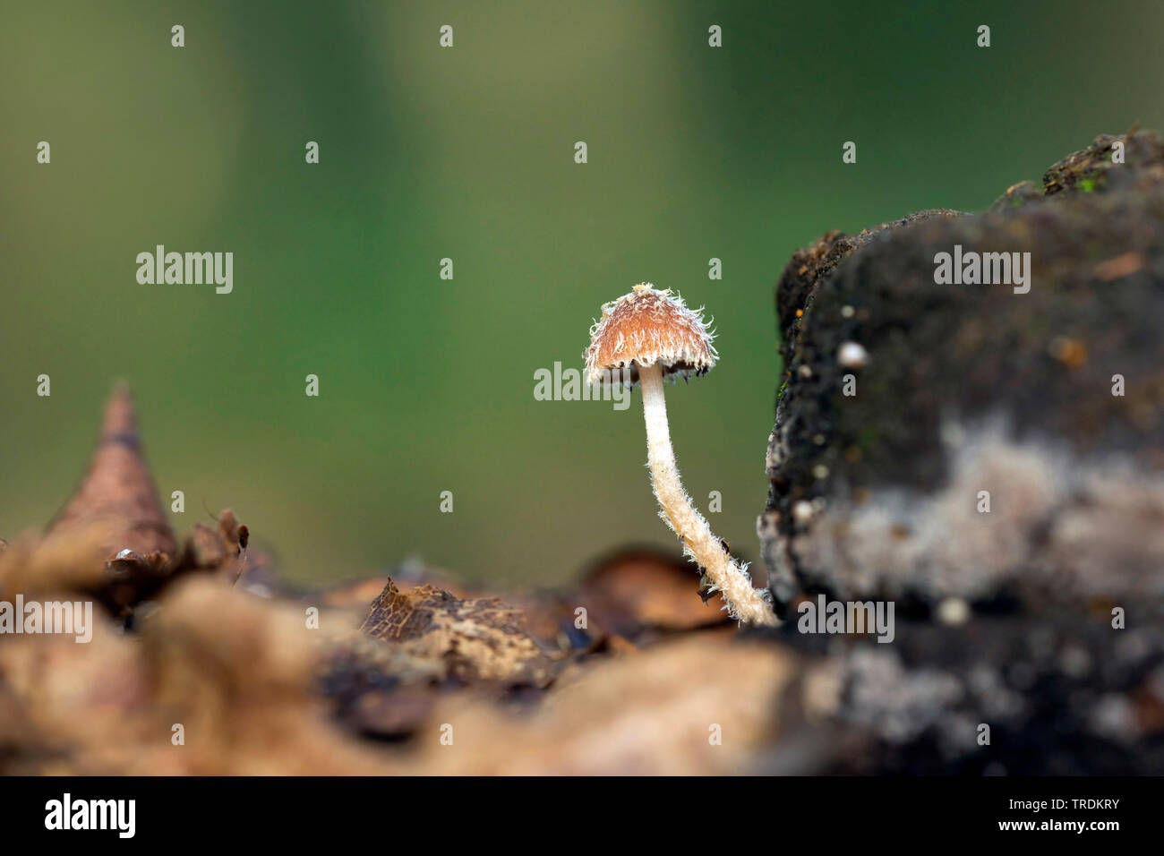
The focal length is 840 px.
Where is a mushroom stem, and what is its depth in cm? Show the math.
Location: (693, 518)
Opposite edges: (639, 367), (748, 623)
Span in the image = √((748 - 639)² + (623 - 367)²) = 278 px
Physical span ≈ 2.2 cm
Distance from the camera = focal length · physical span / span in the image = 840 · 2.2 / 278 = 6.6 cm
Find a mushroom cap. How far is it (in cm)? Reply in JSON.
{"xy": [648, 337], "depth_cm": 6.7}
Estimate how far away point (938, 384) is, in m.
0.040
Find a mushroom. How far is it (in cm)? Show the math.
Location: (646, 360)
Opposite edges: (629, 293), (740, 620)
Span in the image = √((740 - 629)² + (620 - 293)²) = 345 px
Physical span ≈ 2.8 cm
Distance from the camera = focal length · physical span / span in the image = 840 · 2.8 / 345 = 6.8 cm
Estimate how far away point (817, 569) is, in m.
0.042
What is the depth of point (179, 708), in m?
0.036
